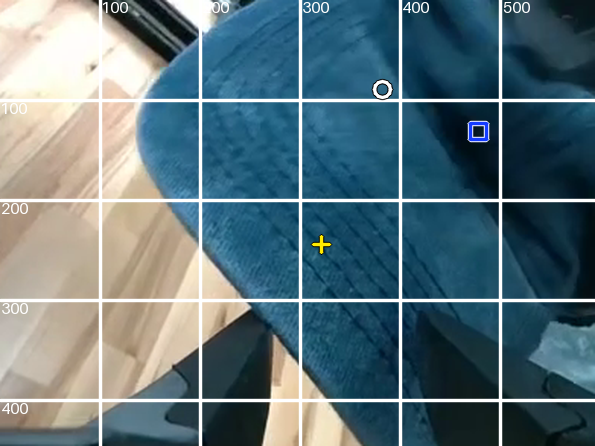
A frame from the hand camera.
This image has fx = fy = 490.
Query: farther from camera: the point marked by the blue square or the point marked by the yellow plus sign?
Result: The point marked by the blue square
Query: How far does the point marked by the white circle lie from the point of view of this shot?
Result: 12.6 centimetres
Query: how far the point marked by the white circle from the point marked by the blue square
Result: 3.1 centimetres
